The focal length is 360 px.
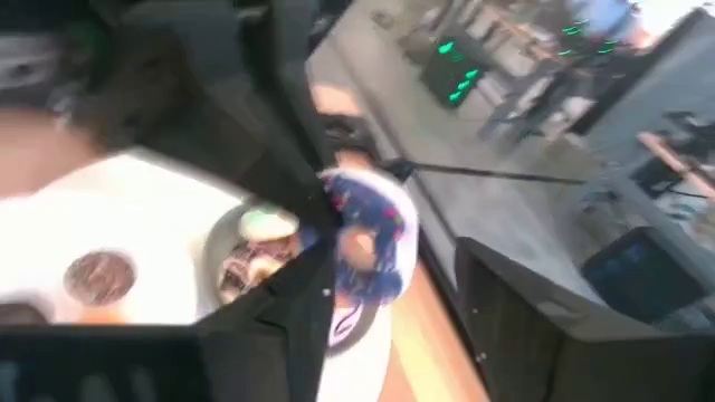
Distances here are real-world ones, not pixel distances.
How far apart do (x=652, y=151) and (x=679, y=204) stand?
1.349 ft

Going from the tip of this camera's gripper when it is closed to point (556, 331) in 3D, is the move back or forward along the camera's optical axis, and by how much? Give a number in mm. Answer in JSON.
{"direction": "back", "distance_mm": 52}

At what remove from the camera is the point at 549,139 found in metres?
4.065

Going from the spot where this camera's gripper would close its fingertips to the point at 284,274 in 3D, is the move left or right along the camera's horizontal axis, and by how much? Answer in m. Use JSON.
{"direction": "left", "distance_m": 0.026}

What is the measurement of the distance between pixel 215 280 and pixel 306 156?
0.817ft

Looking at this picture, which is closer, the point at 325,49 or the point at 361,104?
the point at 361,104

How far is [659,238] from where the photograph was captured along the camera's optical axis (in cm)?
219.9

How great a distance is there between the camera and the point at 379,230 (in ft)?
0.415

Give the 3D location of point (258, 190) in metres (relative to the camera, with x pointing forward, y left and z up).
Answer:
(0.130, 0.035, 0.003)

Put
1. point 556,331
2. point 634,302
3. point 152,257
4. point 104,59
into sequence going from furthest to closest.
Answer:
1. point 634,302
2. point 152,257
3. point 104,59
4. point 556,331

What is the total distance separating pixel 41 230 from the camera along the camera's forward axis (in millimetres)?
304

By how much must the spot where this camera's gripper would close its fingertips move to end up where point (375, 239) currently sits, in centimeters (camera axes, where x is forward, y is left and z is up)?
(1.9, 0.4, 0.4)

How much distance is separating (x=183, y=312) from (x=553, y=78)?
3684 mm

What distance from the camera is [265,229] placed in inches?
14.24

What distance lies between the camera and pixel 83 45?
3.93 inches

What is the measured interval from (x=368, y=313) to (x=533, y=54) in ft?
10.626

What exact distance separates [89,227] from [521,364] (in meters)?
0.375

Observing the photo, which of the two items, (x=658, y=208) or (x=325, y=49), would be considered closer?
(x=658, y=208)

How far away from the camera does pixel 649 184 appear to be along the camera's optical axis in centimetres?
255.0

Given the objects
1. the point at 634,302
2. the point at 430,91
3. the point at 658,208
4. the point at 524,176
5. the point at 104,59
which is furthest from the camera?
the point at 430,91

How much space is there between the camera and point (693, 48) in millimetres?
3435

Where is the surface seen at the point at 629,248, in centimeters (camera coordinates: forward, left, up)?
(230.8, -175.3, -31.7)

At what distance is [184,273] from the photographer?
328 millimetres

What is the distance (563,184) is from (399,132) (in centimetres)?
190.7

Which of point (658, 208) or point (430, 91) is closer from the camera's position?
point (658, 208)

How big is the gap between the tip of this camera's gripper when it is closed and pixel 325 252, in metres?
0.024

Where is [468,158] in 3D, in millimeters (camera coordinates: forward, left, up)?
(2889, -894, 327)
